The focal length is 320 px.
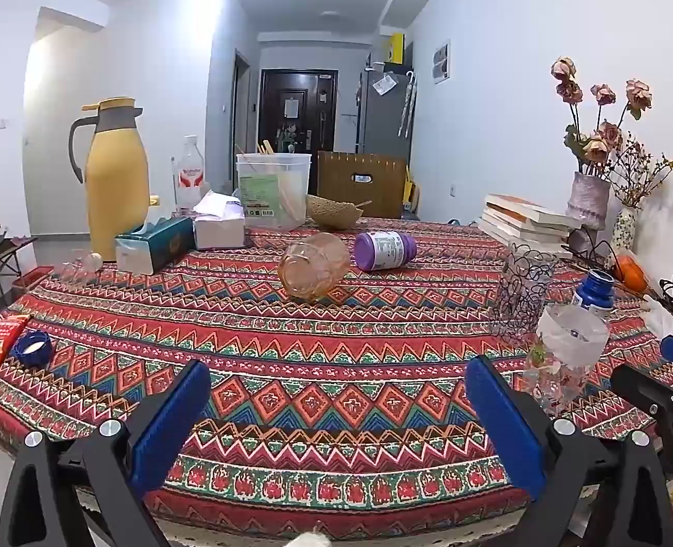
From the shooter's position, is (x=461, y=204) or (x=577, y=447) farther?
(x=461, y=204)

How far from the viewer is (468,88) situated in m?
1.680

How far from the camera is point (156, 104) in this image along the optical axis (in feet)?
7.536

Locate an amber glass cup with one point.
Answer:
(314, 264)

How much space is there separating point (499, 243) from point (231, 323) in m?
0.697

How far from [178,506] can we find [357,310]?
308 mm

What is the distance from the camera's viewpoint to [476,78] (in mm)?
1548

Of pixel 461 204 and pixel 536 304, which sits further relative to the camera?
pixel 461 204

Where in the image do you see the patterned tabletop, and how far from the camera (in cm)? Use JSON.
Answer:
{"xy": [288, 390], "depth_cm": 26.8}

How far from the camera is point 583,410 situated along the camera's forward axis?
226mm

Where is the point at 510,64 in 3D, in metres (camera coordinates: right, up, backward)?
(0.873, 1.046, -1.161)

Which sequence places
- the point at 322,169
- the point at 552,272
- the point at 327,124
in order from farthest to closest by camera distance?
the point at 327,124 > the point at 322,169 > the point at 552,272

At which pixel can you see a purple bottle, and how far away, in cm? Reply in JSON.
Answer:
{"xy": [383, 250], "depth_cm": 50.3}

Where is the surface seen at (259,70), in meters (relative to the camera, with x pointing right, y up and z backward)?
(-1.202, 3.161, -4.116)

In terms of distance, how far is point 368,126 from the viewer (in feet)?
9.904

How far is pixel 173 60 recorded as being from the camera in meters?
2.148

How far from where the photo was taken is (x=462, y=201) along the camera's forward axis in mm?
1923

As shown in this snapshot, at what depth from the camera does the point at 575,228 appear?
69.0 centimetres

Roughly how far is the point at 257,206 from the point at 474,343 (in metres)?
0.547

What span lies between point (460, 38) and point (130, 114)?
219.5 centimetres
